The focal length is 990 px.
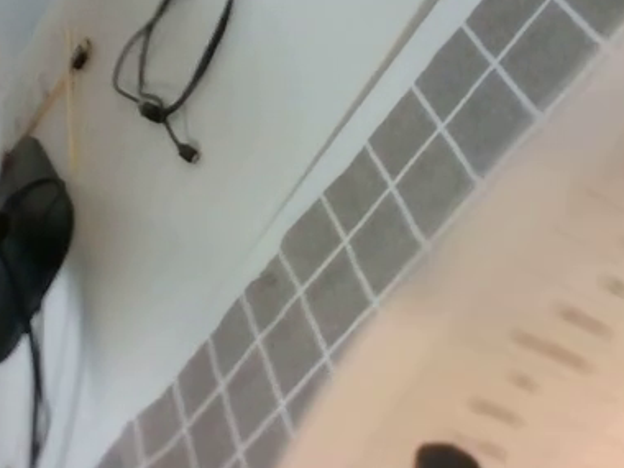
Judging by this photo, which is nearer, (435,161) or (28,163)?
(435,161)

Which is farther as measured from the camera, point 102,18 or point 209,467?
point 102,18

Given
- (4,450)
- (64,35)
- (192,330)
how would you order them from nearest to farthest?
(192,330), (4,450), (64,35)

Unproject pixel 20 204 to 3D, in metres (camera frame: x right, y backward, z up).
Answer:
(-0.285, -0.969, 0.029)

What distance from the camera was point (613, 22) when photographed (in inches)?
16.69

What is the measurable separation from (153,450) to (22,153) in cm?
49.8

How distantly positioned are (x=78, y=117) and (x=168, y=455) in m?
0.438

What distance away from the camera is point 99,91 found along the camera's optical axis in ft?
3.000

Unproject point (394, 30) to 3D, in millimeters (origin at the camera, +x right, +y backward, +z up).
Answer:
(46, -562, 114)

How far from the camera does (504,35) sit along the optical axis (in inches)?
18.77

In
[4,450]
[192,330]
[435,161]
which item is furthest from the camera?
[4,450]

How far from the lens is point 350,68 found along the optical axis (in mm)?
587

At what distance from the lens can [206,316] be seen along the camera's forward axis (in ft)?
2.065

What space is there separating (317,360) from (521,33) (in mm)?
191

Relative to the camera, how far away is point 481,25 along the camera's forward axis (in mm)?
493

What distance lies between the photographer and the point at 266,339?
0.561m

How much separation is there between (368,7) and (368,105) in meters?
0.074

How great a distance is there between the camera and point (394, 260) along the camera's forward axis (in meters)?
0.489

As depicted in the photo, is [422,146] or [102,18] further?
[102,18]

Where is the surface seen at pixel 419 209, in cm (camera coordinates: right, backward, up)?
(5.2, -48.6, 1.2)

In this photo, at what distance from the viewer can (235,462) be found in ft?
1.796

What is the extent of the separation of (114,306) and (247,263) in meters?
0.176

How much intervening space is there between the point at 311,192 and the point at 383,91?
0.073 metres
